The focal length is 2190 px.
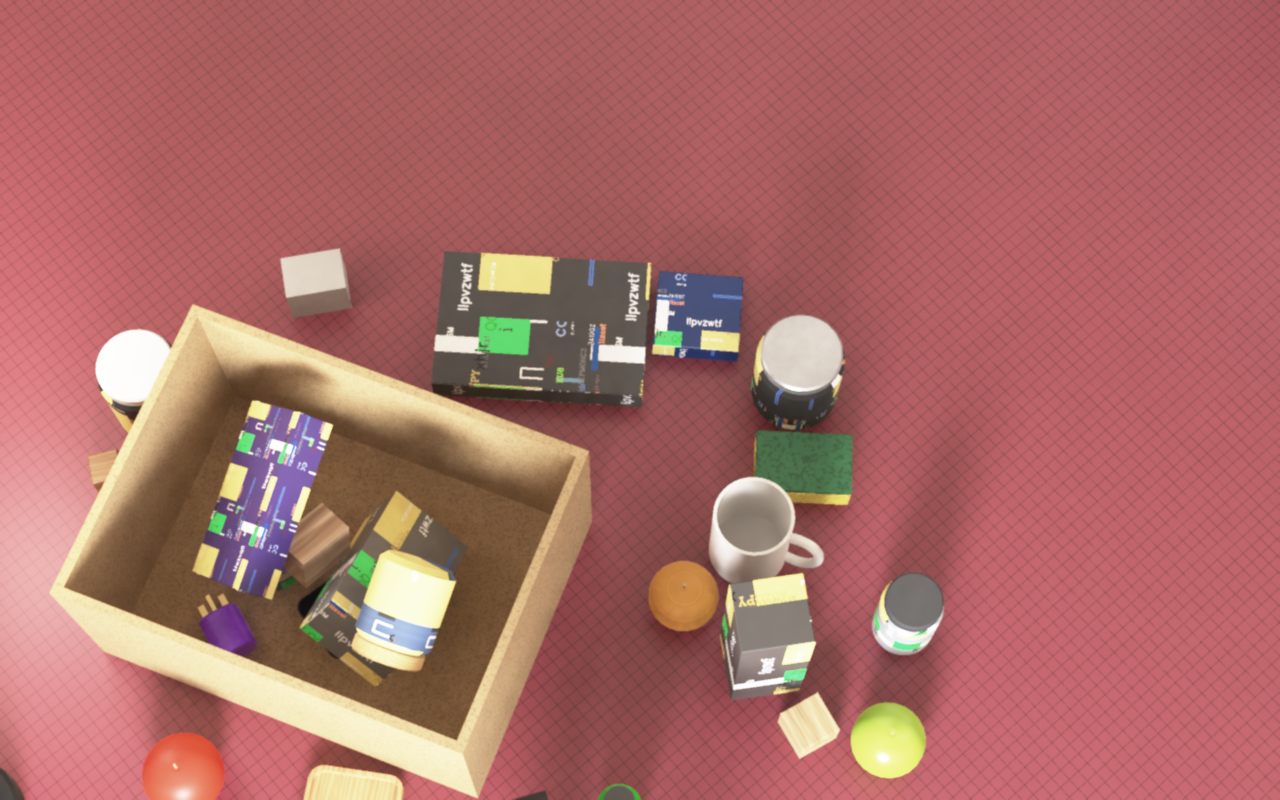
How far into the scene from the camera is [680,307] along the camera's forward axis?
2.26m

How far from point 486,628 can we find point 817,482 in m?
0.36

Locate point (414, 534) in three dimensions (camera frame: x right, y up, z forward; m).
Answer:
(-0.217, -0.130, 2.111)

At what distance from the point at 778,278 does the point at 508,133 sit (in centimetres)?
33.4

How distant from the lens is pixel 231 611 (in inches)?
84.38

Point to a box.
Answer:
(766, 636)

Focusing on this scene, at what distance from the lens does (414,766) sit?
2.08 metres

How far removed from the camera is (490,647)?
2.17 m

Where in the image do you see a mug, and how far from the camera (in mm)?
(756, 528), 2210 mm

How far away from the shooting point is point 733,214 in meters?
2.33

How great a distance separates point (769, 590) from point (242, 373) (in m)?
0.58

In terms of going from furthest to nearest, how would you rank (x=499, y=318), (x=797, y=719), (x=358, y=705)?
(x=499, y=318), (x=797, y=719), (x=358, y=705)

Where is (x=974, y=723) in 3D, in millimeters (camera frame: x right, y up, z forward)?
(328, -317, 2148)

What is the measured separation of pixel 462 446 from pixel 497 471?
0.05 metres

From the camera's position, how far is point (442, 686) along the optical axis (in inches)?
84.76

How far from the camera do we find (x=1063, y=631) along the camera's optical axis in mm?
2180

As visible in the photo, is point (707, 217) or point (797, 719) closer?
point (797, 719)

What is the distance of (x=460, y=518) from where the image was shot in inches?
87.10

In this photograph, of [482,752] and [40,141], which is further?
[40,141]
